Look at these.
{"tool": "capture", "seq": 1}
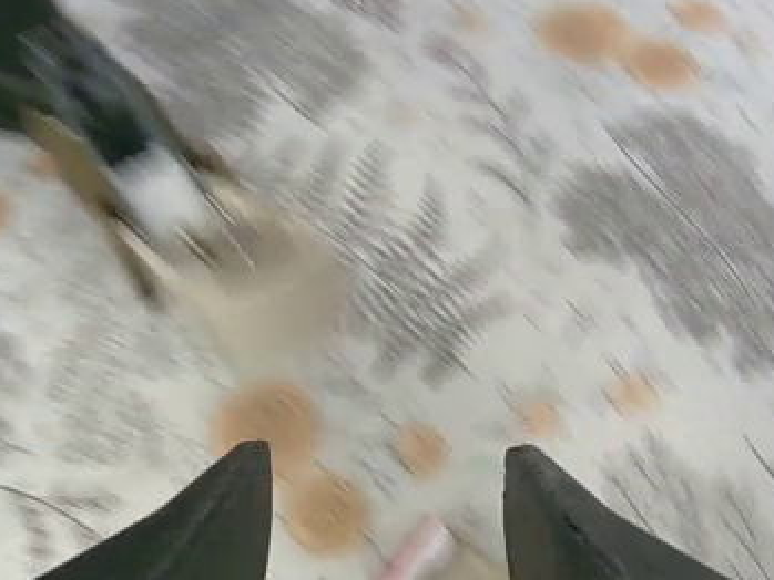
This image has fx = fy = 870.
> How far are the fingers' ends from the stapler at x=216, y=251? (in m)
0.052 m
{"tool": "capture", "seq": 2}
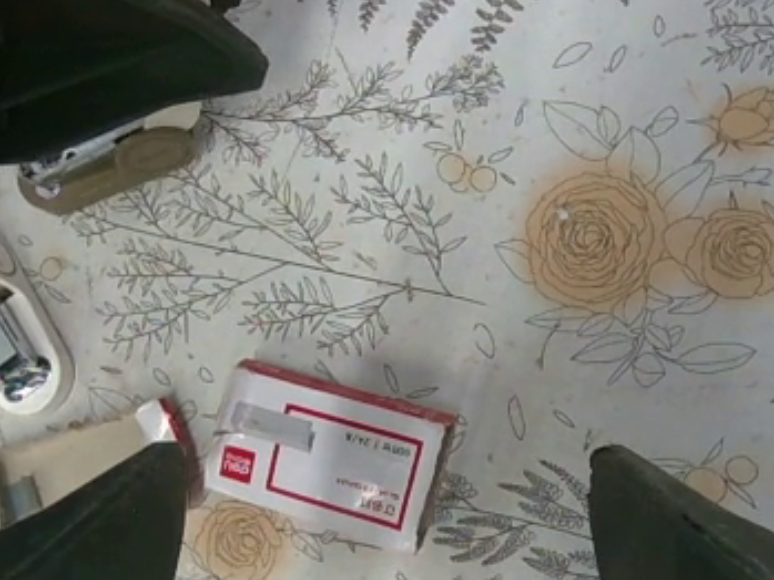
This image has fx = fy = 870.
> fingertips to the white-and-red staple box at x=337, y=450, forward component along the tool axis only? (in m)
0.060 m
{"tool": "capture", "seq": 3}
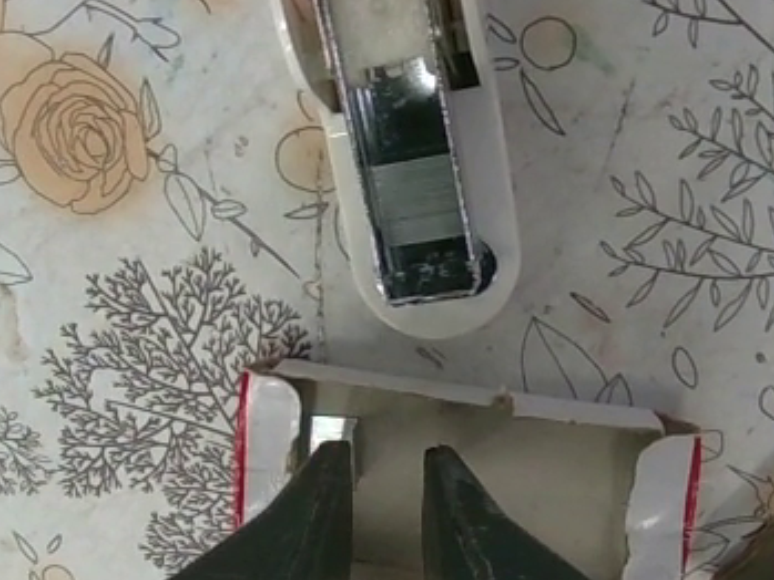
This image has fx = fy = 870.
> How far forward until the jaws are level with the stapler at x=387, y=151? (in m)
0.023 m
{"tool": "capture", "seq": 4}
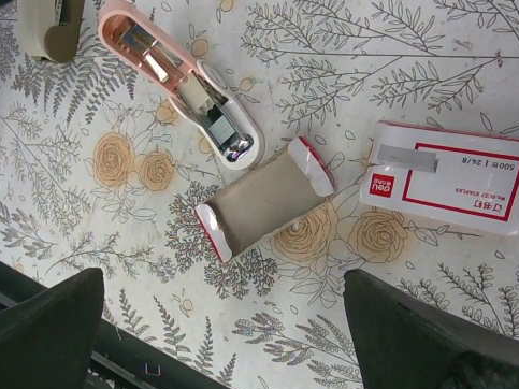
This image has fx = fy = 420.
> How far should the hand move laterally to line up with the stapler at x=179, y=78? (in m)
0.026 m left
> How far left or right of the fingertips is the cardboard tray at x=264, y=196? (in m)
0.023 m right
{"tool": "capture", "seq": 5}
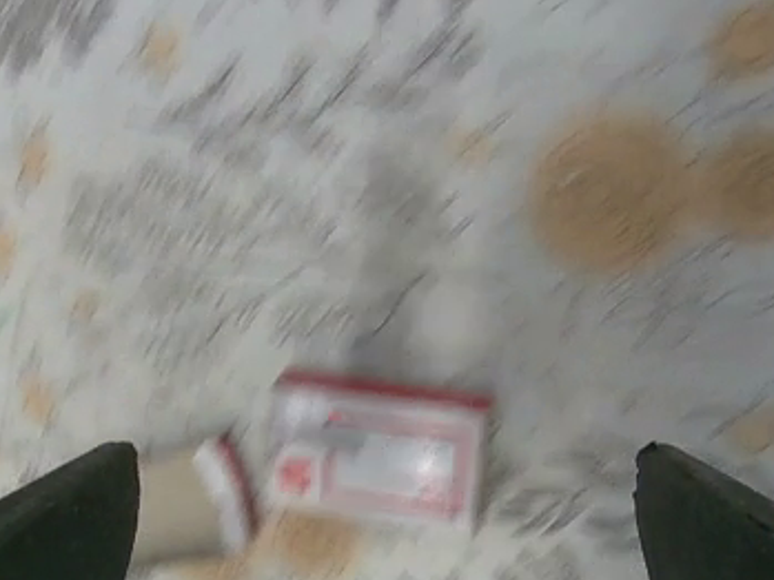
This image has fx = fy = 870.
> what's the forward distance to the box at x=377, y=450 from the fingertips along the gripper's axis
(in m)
0.064 m
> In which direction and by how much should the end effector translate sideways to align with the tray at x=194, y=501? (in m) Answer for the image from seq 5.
0.066 m left
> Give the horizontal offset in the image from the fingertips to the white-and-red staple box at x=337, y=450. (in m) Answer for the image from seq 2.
0.014 m left
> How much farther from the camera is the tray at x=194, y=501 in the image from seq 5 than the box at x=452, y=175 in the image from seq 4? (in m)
0.113 m
